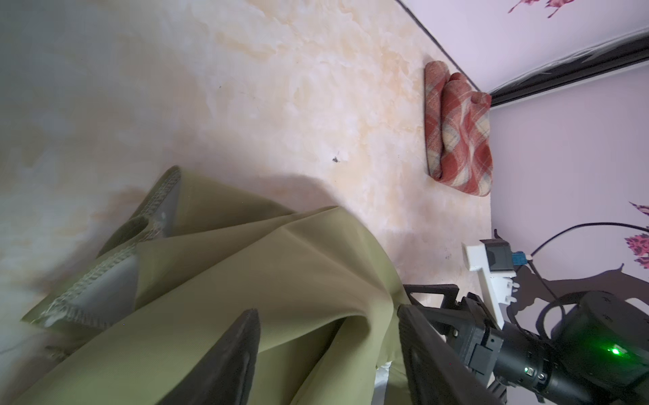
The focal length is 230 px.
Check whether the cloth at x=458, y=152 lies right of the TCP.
Yes
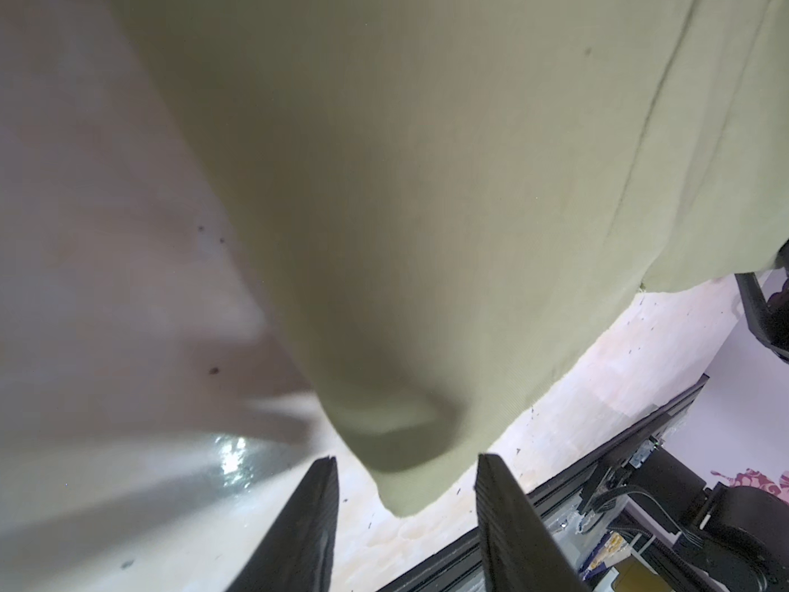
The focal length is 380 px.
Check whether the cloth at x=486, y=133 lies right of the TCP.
Yes
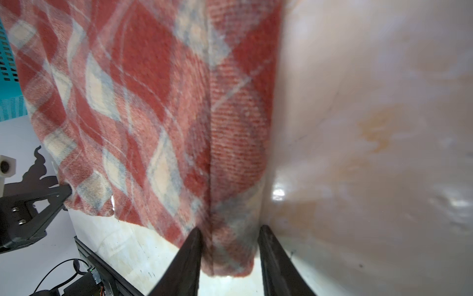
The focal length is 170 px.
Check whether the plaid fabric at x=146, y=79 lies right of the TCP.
No
